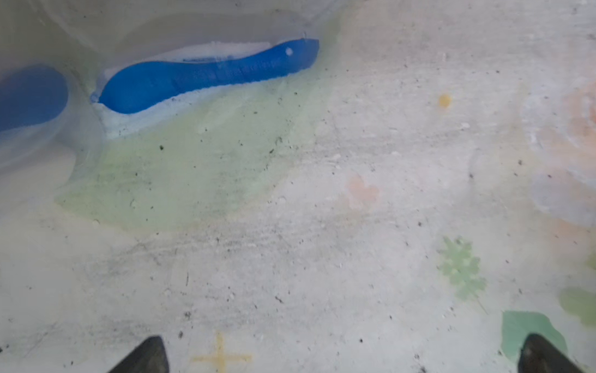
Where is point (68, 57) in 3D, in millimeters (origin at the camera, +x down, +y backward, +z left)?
(-61, -193, 111)

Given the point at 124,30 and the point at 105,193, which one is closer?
the point at 124,30

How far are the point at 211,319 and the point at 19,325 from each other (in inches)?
4.12

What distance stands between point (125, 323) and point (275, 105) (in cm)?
13.9

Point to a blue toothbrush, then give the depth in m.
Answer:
(204,76), 0.174 m

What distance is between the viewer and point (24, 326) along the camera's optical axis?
0.757 ft

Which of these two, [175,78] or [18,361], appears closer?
[175,78]

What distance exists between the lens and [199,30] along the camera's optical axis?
7.16 inches

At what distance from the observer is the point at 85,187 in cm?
20.7

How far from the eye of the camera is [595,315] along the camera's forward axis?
18.8cm

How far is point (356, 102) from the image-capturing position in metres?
0.179

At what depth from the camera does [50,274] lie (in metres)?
0.222

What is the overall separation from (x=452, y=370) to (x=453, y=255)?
0.210ft

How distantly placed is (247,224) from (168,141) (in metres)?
0.056

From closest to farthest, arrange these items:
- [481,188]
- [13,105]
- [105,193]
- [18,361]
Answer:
1. [13,105]
2. [481,188]
3. [105,193]
4. [18,361]

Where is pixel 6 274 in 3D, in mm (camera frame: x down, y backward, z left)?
(42, -225, 153)

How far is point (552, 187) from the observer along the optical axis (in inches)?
6.91

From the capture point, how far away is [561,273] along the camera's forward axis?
185 mm
